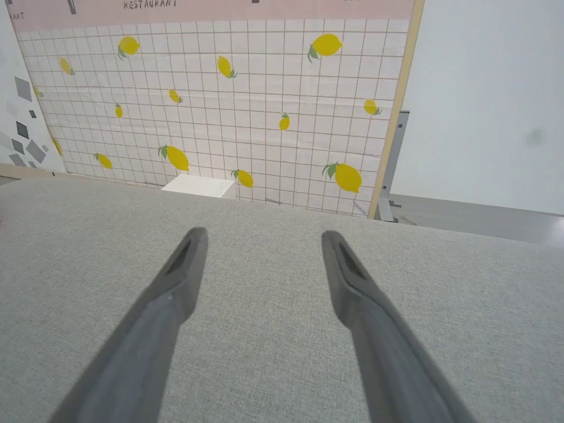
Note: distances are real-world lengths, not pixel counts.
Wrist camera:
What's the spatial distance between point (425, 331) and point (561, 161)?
Roughly 99.4cm

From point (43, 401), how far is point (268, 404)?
Roughly 16.2cm

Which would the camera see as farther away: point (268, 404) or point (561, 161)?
Point (561, 161)

